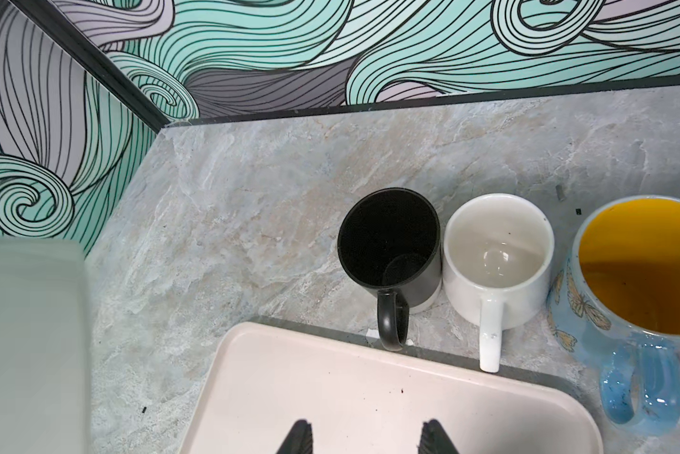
A hand reaching in from which edge of the photo is less likely to knock the mug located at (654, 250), left or right?
left
Between the mug and the image centre, which has the larger pixel x-coordinate, the centre or the object?
the object
